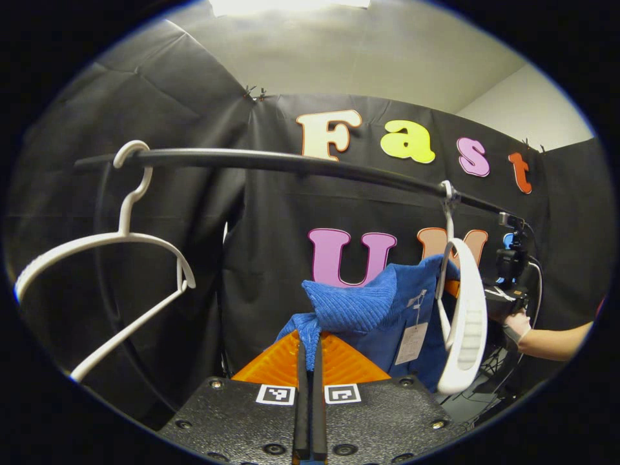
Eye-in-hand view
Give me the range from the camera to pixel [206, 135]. Depth: 56.1 centimetres.
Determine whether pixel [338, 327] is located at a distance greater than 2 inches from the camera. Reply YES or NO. YES.
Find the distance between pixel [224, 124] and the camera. Around 64.0 centimetres.
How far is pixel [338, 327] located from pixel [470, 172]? Estimated: 94.5 centimetres.
